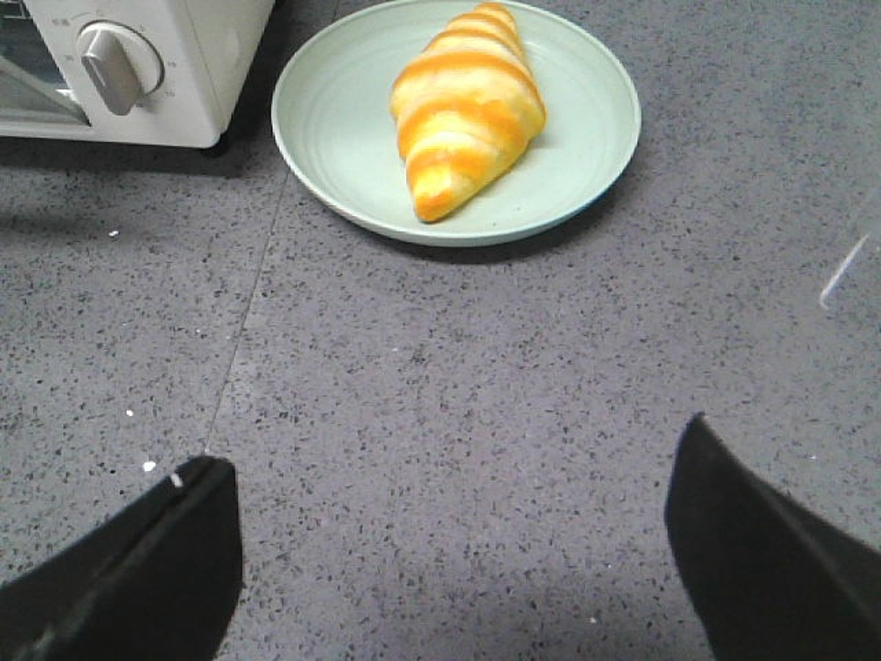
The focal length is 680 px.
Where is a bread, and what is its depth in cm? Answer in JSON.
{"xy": [465, 106], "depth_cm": 33.9}
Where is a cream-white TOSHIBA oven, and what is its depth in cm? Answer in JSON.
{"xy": [145, 72], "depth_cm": 30.4}
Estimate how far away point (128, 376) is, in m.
0.302
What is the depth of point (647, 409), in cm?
29.4
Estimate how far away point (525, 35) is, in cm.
41.6
